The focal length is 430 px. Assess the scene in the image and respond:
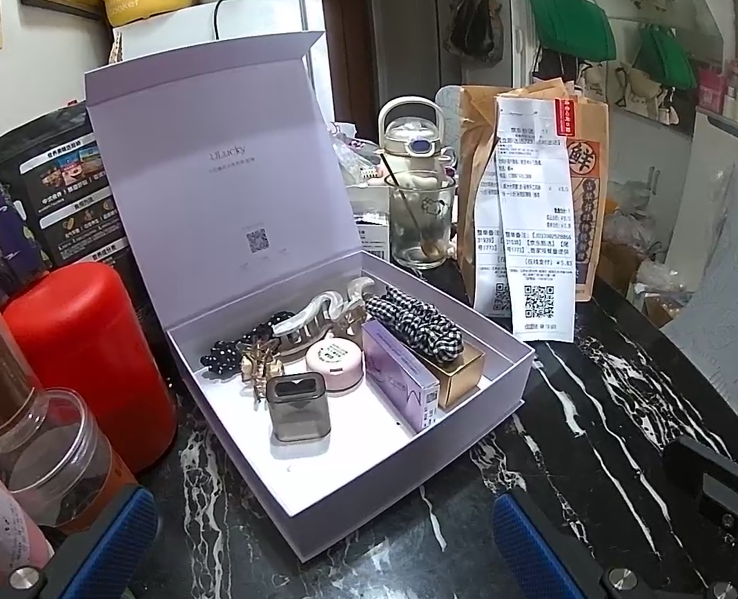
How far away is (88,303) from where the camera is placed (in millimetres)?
224

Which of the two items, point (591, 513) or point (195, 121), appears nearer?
point (591, 513)

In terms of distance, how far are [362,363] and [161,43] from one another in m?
0.93

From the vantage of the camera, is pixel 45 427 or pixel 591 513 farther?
pixel 591 513

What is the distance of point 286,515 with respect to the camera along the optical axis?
204mm

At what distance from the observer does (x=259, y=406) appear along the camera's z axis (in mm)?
342

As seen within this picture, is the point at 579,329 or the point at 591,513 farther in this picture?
the point at 579,329

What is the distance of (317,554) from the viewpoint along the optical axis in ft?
0.76

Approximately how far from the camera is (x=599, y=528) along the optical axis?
23.9 cm

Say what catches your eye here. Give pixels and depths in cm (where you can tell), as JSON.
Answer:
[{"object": "open lilac gift box", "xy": [412, 453], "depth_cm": 25.1}, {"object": "purple carton", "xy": [402, 384], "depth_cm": 31.3}, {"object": "grey translucent case", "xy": [299, 408], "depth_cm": 30.1}, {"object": "checked scrunchie", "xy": [415, 319], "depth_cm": 33.1}, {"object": "gold box", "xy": [460, 370], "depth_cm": 32.2}, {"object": "glass", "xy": [419, 226]}]

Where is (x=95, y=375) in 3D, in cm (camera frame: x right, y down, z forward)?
(-17.7, 4.4, 23.1)

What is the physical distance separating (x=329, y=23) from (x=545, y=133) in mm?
3744

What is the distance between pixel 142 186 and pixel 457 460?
34.5cm

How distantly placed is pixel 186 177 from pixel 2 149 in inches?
6.95

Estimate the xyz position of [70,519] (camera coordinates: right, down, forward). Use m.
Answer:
(-0.166, 0.119, 0.170)

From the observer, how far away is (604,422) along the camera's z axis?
0.32 metres

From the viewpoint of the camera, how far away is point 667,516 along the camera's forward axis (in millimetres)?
237

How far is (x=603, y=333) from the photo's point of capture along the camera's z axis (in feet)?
1.41
